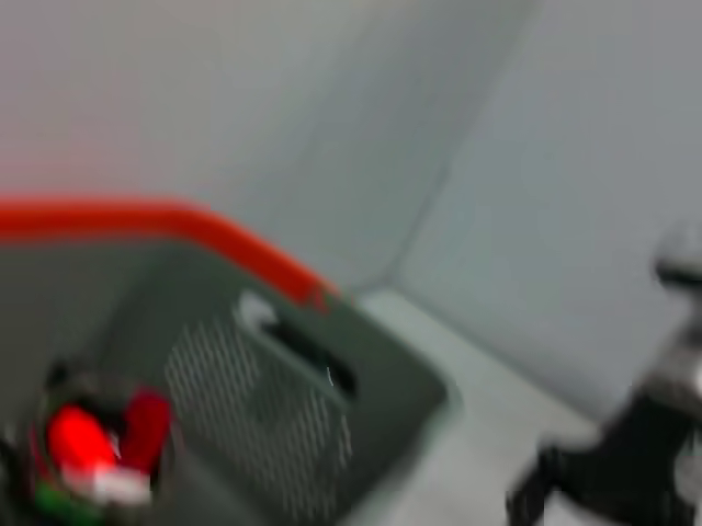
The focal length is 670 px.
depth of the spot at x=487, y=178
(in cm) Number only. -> 93.7
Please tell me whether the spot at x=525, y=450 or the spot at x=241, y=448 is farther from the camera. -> spot at x=525, y=450
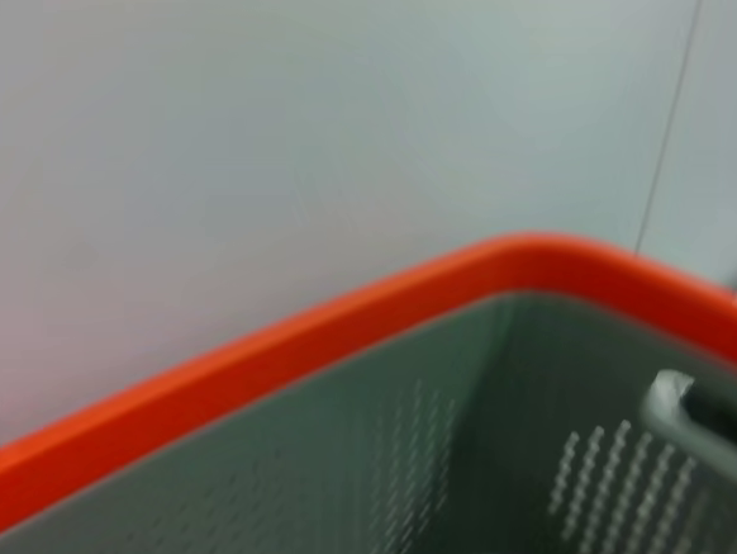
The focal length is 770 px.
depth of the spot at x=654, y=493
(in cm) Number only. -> 34.6
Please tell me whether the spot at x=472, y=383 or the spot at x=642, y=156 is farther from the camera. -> spot at x=642, y=156
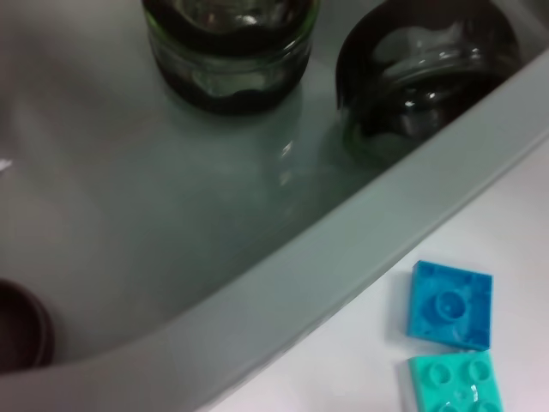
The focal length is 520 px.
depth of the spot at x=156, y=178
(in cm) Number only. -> 24.3
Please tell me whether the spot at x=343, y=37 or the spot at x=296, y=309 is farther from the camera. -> spot at x=343, y=37
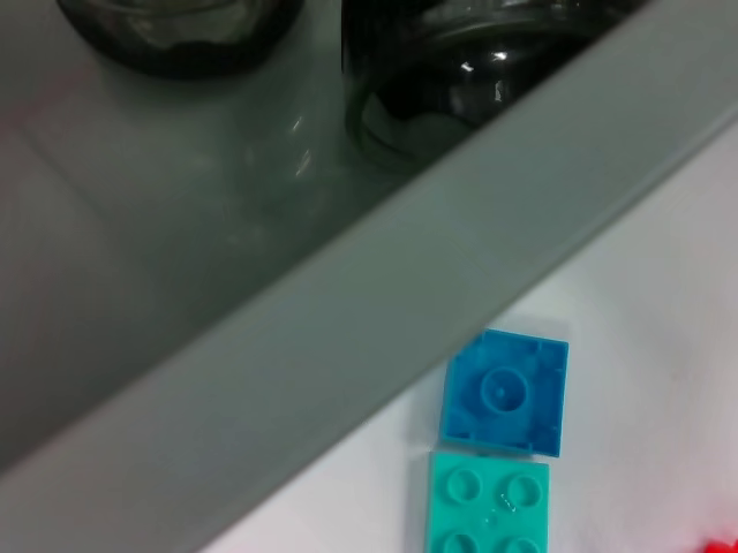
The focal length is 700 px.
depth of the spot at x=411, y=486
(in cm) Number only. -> 19.6
